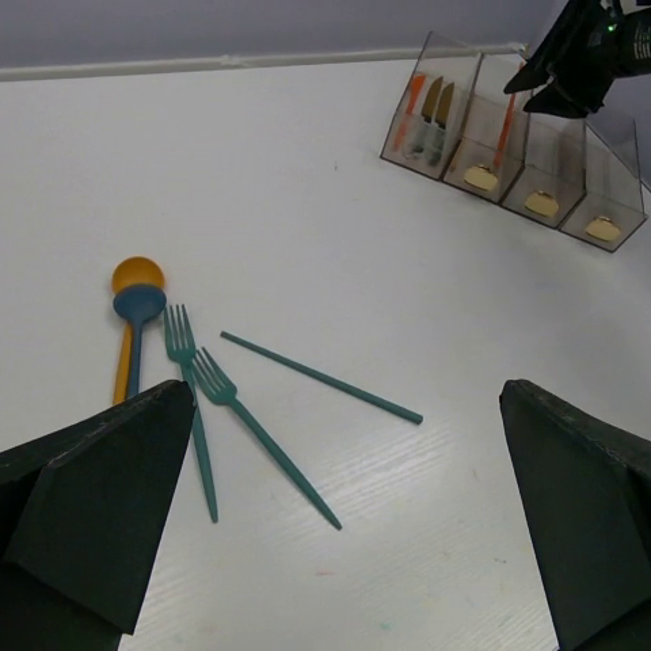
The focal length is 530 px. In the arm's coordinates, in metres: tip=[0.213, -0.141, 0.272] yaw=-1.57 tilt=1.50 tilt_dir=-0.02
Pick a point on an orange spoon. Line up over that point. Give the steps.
Orange spoon: at (137, 270)
Where the gripper would land: (260, 572)
Offset right in the image ≈ -0.130 m
Offset up in the image ≈ 0.229 m
Image right, in the arm's axes = (cos(yaw), sin(yaw)) = (cos(-1.57), sin(-1.57)) = (0.001, -1.000)
Image up, in the arm's axes = (-sin(yaw), cos(yaw)) = (1.000, 0.001)
Move = offset right × image right + offset up × image up = -0.130 × (0.001, -1.000) + 0.229 × (1.000, 0.001) = (0.229, 0.130) m
Target = tip + move = (0.213, -0.141) + (0.229, 0.130) = (0.442, -0.011) m
Distance to move = √(0.229² + 0.130²) = 0.263 m
Lined up already (within 0.02 m)? 0.263 ≥ 0.02, so no
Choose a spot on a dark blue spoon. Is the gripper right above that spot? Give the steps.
Dark blue spoon: at (137, 304)
Where the gripper would land: (260, 572)
Offset right in the image ≈ -0.122 m
Offset up in the image ≈ 0.194 m
Image right, in the arm's axes = (cos(yaw), sin(yaw)) = (cos(-1.57), sin(-1.57)) = (0.001, -1.000)
Image up, in the arm's axes = (-sin(yaw), cos(yaw)) = (1.000, 0.001)
Move = offset right × image right + offset up × image up = -0.122 × (0.001, -1.000) + 0.194 × (1.000, 0.001) = (0.194, 0.122) m
Target = tip + move = (0.213, -0.141) + (0.194, 0.122) = (0.407, -0.019) m
Distance to move = √(0.194² + 0.122²) = 0.229 m
Lined up (within 0.02 m)? 0.229 ≥ 0.02, so no
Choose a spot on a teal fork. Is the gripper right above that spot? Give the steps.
Teal fork: at (216, 385)
Where the gripper would land: (260, 572)
Offset right in the image ≈ -0.050 m
Offset up in the image ≈ 0.136 m
Image right, in the arm's axes = (cos(yaw), sin(yaw)) = (cos(-1.57), sin(-1.57)) = (0.001, -1.000)
Image up, in the arm's axes = (-sin(yaw), cos(yaw)) = (1.000, 0.001)
Move = offset right × image right + offset up × image up = -0.050 × (0.001, -1.000) + 0.136 × (1.000, 0.001) = (0.136, 0.050) m
Target = tip + move = (0.213, -0.141) + (0.136, 0.050) = (0.349, -0.091) m
Distance to move = √(0.136² + 0.050²) = 0.145 m
Lined up (within 0.02 m)? 0.145 ≥ 0.02, so no
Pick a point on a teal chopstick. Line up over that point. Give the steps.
Teal chopstick: at (303, 369)
Where the gripper would land: (260, 572)
Offset right in the image ≈ 0.019 m
Offset up in the image ≈ 0.162 m
Image right, in the arm's axes = (cos(yaw), sin(yaw)) = (cos(-1.57), sin(-1.57)) = (0.001, -1.000)
Image up, in the arm's axes = (-sin(yaw), cos(yaw)) = (1.000, 0.001)
Move = offset right × image right + offset up × image up = 0.019 × (0.001, -1.000) + 0.162 × (1.000, 0.001) = (0.162, -0.019) m
Target = tip + move = (0.213, -0.141) + (0.162, -0.019) = (0.375, -0.160) m
Distance to move = √(0.162² + (-0.019)²) = 0.163 m
Lined up already (within 0.02 m)? 0.163 ≥ 0.02, so no
